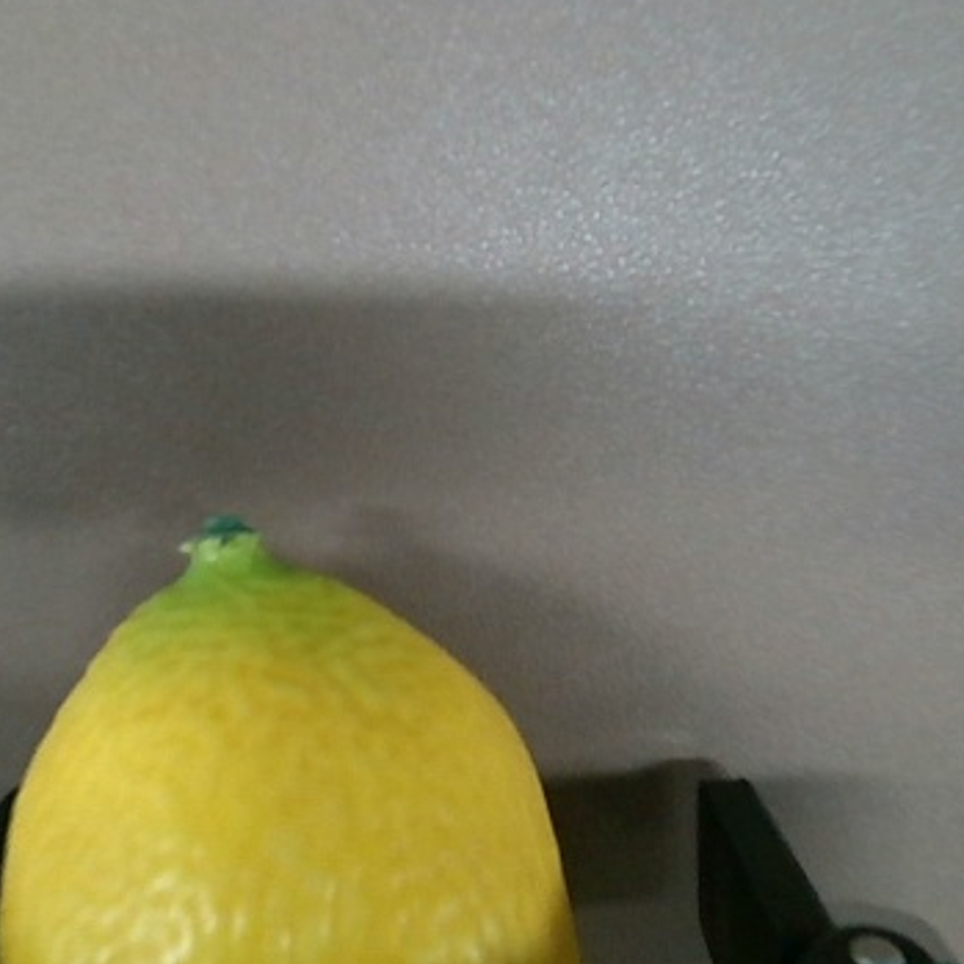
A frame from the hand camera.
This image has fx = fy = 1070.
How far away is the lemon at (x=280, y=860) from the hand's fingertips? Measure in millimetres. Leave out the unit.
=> 71
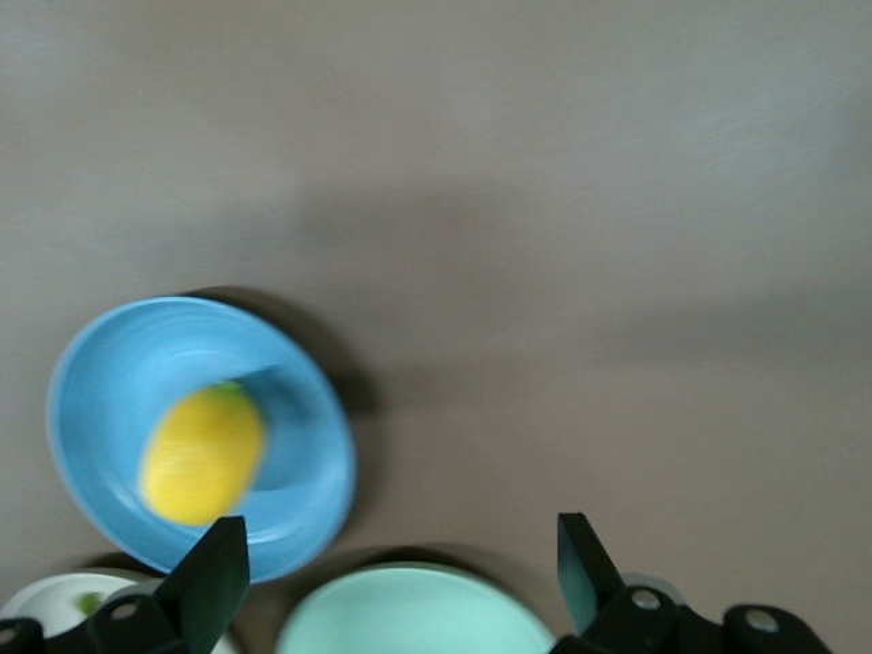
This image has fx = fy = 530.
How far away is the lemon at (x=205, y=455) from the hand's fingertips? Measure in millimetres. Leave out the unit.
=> 174
